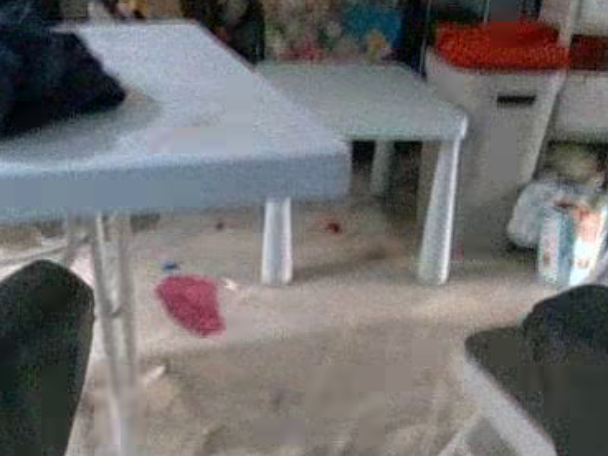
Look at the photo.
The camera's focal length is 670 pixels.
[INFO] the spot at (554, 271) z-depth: 185 centimetres
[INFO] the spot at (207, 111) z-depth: 66 centimetres
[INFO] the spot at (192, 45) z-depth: 96 centimetres
